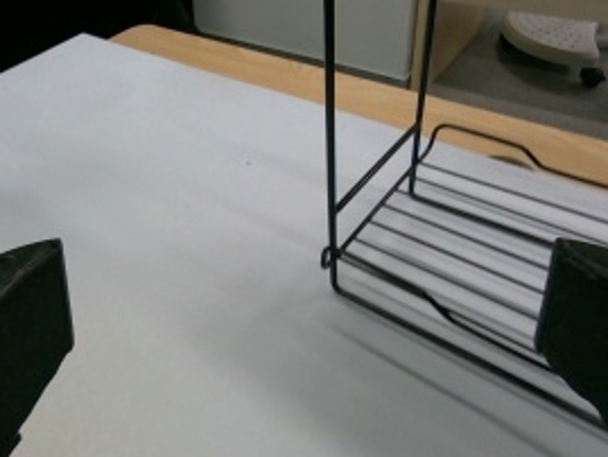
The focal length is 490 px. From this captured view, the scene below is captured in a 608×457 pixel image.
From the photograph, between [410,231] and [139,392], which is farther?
[410,231]

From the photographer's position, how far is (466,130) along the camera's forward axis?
0.46 m

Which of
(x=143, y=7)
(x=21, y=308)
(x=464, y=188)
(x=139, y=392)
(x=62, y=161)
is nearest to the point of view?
(x=21, y=308)

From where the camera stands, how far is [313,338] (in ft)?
0.95

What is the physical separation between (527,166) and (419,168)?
95 millimetres

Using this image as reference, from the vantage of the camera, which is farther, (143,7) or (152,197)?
(143,7)

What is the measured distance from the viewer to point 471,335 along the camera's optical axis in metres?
0.29

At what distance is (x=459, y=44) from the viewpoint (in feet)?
5.93

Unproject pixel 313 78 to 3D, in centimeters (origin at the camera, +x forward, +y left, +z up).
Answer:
(54.9, -0.9, 16.8)

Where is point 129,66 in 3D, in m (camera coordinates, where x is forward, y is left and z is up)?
(0.555, 0.204, 0.189)

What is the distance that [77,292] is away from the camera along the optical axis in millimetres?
317

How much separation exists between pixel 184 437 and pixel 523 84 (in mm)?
1711

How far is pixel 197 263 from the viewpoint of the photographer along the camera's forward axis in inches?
13.08

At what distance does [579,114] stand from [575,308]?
5.462 feet

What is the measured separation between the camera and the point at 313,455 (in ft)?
0.79

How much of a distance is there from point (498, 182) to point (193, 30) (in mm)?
1562

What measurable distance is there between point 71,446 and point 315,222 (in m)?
0.21

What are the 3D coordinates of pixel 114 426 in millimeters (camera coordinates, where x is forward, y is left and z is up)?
(251, 100, -104)

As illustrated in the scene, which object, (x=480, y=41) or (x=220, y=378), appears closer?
(x=220, y=378)

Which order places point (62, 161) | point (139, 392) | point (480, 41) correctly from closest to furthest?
point (139, 392) → point (62, 161) → point (480, 41)

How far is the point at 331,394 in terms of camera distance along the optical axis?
0.862ft

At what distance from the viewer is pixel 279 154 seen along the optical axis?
0.42 m

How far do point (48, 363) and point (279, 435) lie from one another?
0.19 metres
